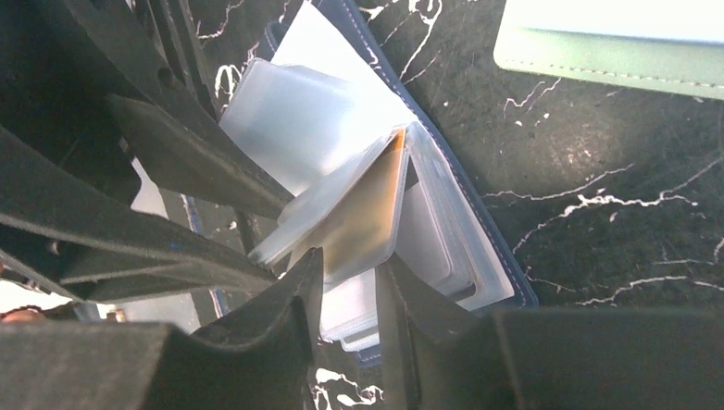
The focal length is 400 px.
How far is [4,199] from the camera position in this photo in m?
0.10

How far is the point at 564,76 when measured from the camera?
0.12 m

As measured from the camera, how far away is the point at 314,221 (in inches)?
5.50

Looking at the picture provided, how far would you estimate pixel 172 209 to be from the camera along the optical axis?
1.210ft

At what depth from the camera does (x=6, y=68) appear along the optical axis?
112 mm

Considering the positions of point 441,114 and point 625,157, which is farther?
point 441,114

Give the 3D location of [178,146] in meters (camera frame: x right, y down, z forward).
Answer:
(-0.072, -0.023, 0.156)

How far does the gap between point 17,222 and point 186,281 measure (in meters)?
0.07

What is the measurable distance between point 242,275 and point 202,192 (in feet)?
0.17

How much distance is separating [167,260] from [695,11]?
171 millimetres

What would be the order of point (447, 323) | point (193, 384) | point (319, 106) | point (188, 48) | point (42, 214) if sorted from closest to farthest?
point (193, 384)
point (447, 323)
point (42, 214)
point (319, 106)
point (188, 48)

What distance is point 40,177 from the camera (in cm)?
10.7

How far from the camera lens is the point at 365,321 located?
0.17 metres

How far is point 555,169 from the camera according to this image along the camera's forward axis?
0.430 feet

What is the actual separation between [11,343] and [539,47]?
0.440 feet

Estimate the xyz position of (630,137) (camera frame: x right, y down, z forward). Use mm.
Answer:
(77, -19, 115)

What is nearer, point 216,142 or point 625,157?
point 625,157

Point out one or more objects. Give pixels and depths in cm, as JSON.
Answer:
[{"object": "orange card", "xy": [359, 213], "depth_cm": 14.8}]
